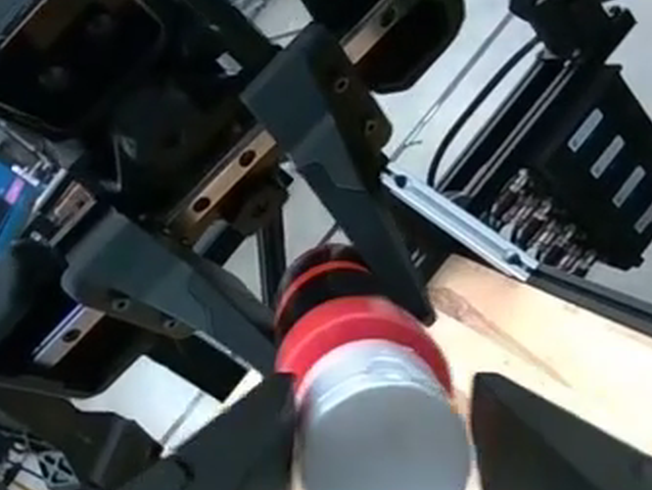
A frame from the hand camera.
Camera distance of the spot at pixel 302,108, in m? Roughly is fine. 0.17 meters
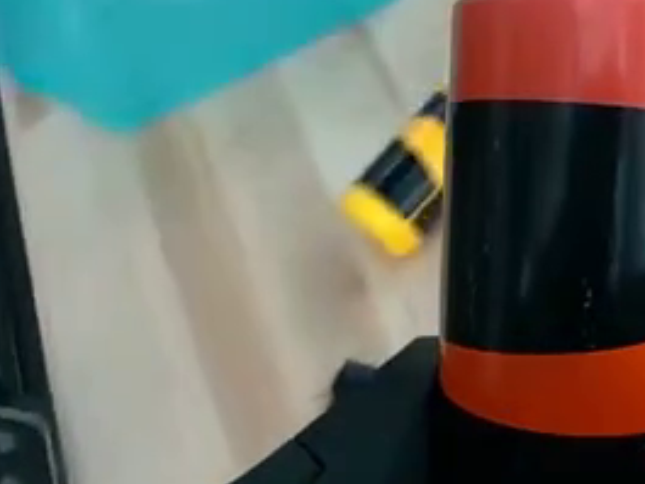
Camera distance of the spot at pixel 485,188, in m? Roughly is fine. 0.08 meters
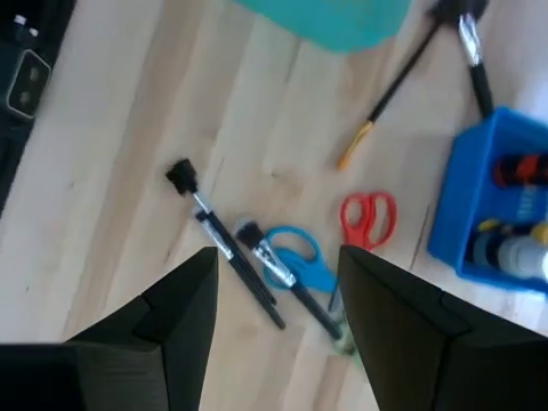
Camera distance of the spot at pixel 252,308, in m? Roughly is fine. 0.34 meters
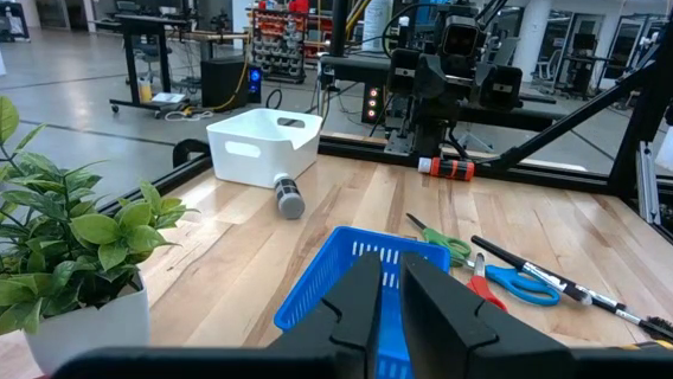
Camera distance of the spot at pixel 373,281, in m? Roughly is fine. 0.08 meters
